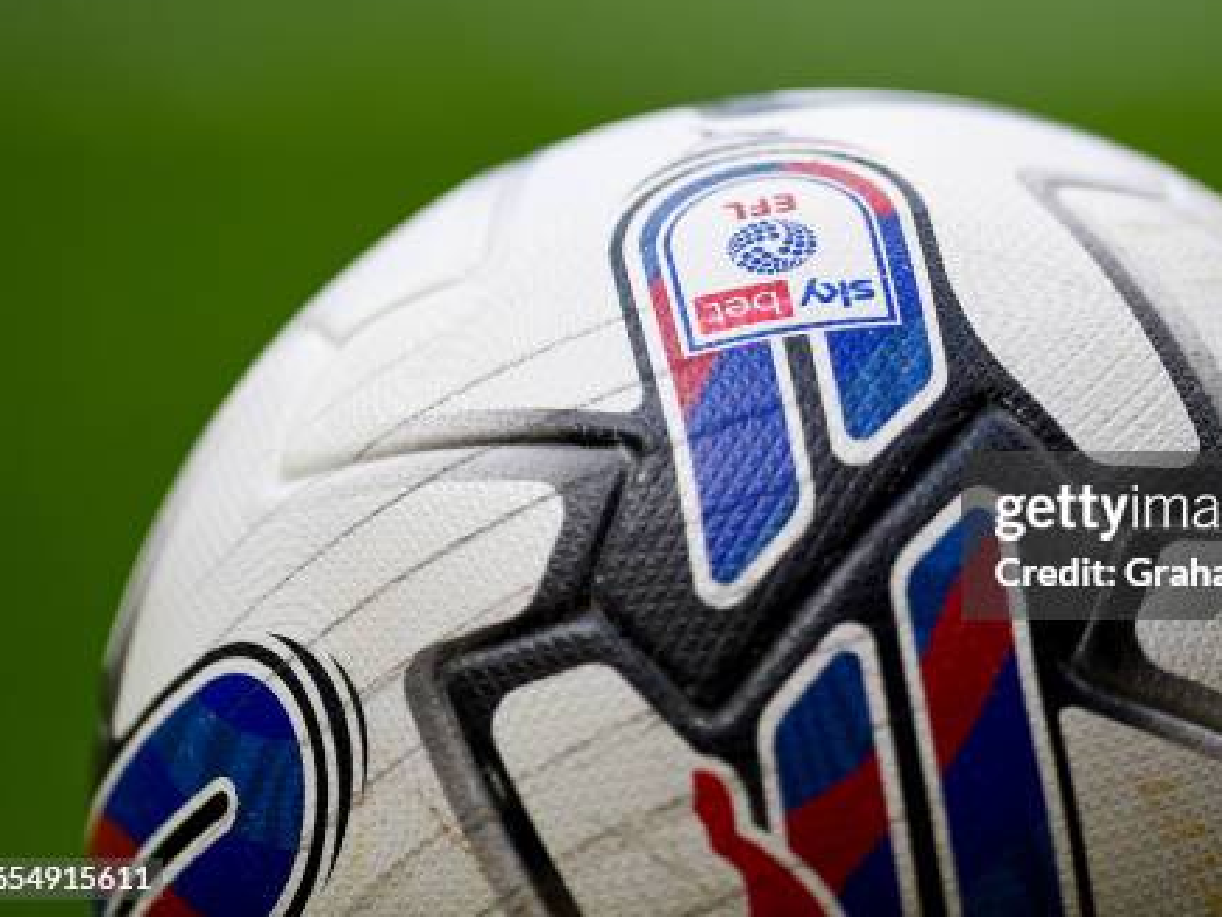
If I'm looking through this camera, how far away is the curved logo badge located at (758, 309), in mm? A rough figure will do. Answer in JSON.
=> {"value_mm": 463}
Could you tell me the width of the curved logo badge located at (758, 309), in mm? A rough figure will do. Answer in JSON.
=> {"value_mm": 44}
